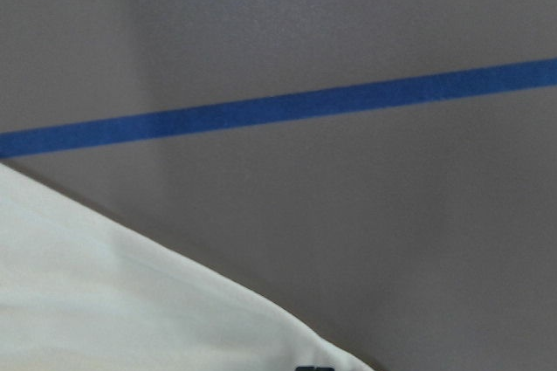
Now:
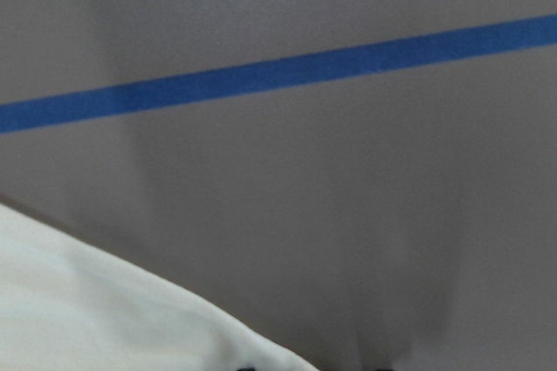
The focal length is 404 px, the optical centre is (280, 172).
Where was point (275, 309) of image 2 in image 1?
[339, 316]
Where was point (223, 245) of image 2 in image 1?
[293, 253]
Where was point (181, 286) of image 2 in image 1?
[251, 290]
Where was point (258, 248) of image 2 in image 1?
[326, 257]
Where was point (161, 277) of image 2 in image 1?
[233, 280]
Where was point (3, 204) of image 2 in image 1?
[91, 207]
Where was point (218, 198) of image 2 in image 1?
[291, 209]
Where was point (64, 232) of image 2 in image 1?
[146, 235]
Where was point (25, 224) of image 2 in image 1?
[112, 226]
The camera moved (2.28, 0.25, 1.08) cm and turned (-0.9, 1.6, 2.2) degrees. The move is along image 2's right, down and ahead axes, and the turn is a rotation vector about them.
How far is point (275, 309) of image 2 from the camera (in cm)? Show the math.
Same point in image 1: (339, 316)
Lens distortion: small
Corrected for the turn = (339, 316) rotated by (0.9, -1.6, -2.2) degrees = (333, 306)
Shift in x = 333 − 275 = 58 px
Pixels from centre = 333 − 280 = 53 px
Depth = (focal length × move right − pixels from centre × move ahead) ÷ shift = (404 × 2.28 − 53 × 1.08) ÷ 58 = (921.12 − 57.24) ÷ 58 = 863.88 ÷ 58 = 14.9 cm
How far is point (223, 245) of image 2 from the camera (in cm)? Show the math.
Same point in image 1: (293, 253)
Lens distortion: small
Corrected for the turn = (293, 253) rotated by (0.9, -1.6, -2.2) degrees = (285, 246)
Shift in x = 285 − 223 = 62 px
Pixels from centre = 285 − 280 = 5 px
Depth = (focal length × move right − pixels from centre × move ahead) ÷ shift = (404 × 2.28 − 5 × 1.08) ÷ 62 = (921.12 − 5.4) ÷ 62 = 915.72 ÷ 62 = 14.8 cm
